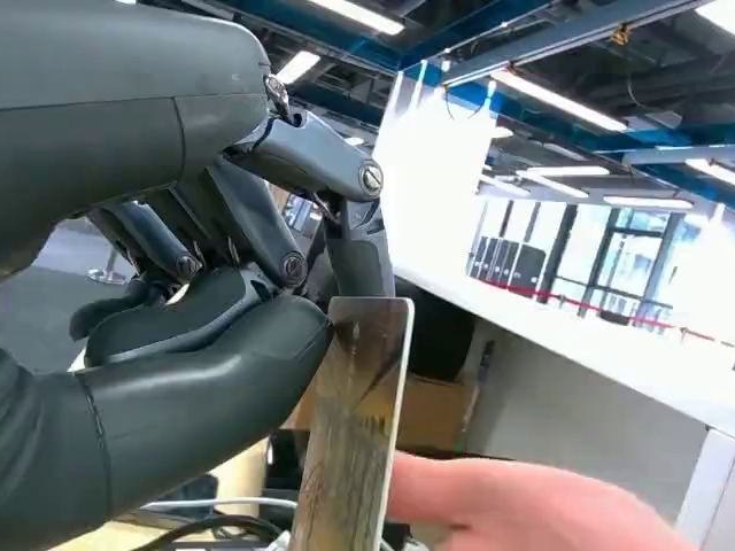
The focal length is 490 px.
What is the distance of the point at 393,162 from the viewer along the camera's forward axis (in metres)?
4.140

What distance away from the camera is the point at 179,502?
0.405m

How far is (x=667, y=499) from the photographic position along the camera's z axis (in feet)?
1.388

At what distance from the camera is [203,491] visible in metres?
0.431

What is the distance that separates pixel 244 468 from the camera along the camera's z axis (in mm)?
510
